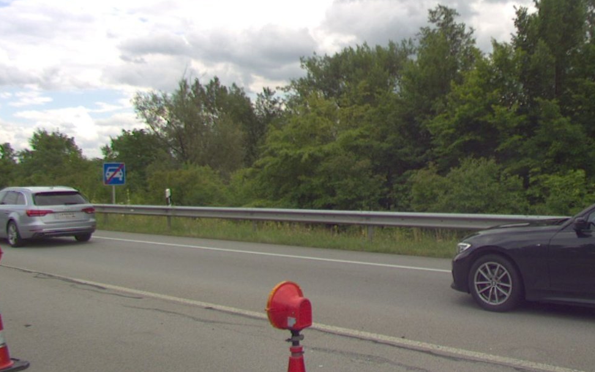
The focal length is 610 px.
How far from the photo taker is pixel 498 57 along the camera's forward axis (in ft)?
56.7

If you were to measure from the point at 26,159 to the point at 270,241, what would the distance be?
181 feet

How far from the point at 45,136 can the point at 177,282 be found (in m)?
62.3

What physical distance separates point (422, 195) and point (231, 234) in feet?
17.1

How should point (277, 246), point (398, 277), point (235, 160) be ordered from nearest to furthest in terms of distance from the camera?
point (398, 277) → point (277, 246) → point (235, 160)

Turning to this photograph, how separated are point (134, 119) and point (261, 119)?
28.7 metres

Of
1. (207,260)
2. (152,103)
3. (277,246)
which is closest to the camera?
(207,260)

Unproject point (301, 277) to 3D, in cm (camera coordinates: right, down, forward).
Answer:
(8, 139, 967)

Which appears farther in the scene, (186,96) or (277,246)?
(186,96)

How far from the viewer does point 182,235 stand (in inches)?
723

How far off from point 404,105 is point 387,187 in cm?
313

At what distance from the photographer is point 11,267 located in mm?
12345

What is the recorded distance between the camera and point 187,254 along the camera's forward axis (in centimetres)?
1360

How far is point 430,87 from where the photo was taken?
20.9 metres

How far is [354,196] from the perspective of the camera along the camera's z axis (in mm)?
18752

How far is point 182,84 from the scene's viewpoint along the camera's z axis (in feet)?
177

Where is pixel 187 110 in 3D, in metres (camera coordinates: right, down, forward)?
(-9.01, -6.12, 52.82)

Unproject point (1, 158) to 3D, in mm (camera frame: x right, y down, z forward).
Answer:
(-34658, -3247, 78761)

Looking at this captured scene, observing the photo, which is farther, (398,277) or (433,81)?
(433,81)

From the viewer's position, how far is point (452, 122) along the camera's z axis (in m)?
19.3

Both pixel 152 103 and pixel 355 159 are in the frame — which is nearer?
pixel 355 159

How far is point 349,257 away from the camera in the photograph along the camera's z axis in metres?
11.9

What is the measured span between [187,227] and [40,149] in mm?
48820
